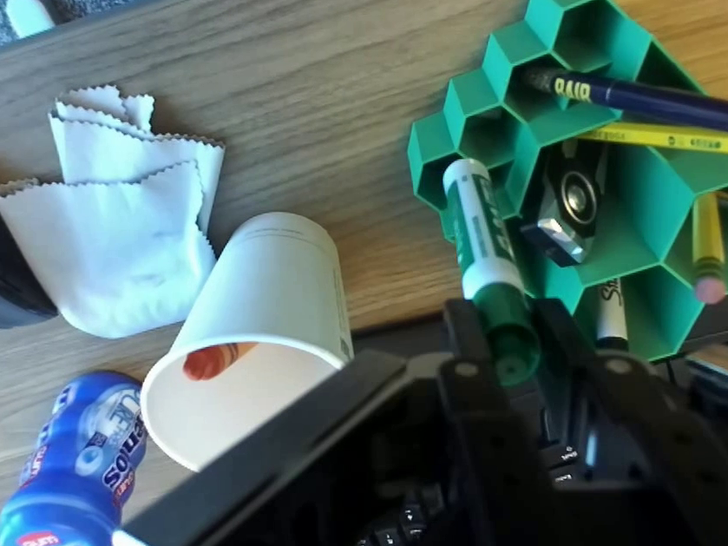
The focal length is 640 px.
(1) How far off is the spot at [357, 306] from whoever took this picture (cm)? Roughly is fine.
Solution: about 35 cm
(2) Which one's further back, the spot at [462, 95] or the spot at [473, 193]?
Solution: the spot at [462, 95]
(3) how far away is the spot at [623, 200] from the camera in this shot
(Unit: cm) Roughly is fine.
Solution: about 25 cm
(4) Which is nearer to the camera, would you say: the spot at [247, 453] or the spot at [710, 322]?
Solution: the spot at [247, 453]
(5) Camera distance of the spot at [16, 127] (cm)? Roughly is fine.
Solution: about 29 cm
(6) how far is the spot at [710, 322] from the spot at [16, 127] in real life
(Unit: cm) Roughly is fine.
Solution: about 35 cm
